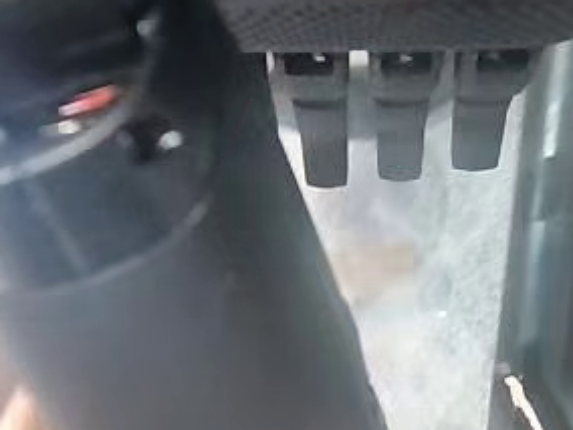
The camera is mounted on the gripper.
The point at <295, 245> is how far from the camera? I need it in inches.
Approx. 3.1 in.

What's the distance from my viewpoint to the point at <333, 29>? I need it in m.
Approx. 0.074 m.

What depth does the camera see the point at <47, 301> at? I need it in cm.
Approx. 6.6 cm.

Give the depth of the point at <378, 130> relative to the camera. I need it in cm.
Approx. 17.1 cm.

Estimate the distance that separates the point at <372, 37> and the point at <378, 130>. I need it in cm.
Approx. 9.8 cm.

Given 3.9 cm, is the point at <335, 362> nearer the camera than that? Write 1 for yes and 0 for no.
0

